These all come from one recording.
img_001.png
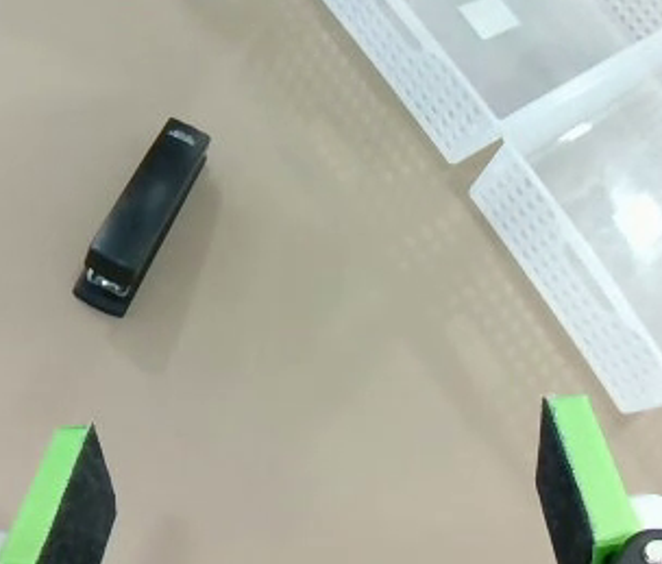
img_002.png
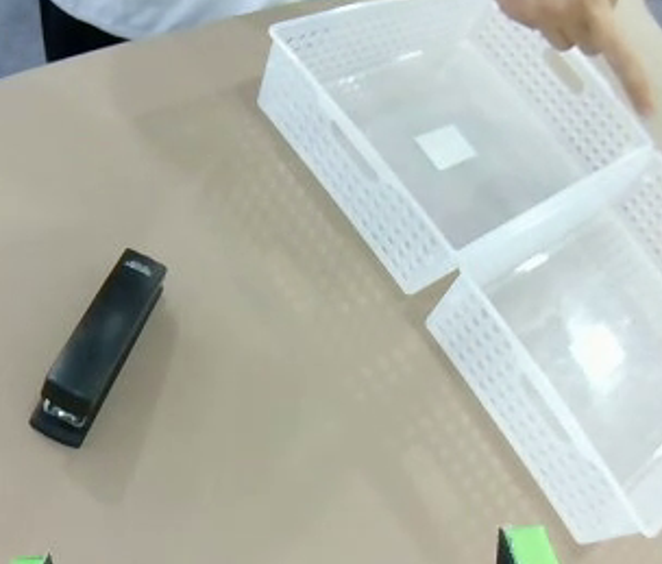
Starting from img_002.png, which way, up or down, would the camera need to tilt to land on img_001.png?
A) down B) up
A)

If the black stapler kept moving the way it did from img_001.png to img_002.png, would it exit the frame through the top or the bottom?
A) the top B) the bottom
B)

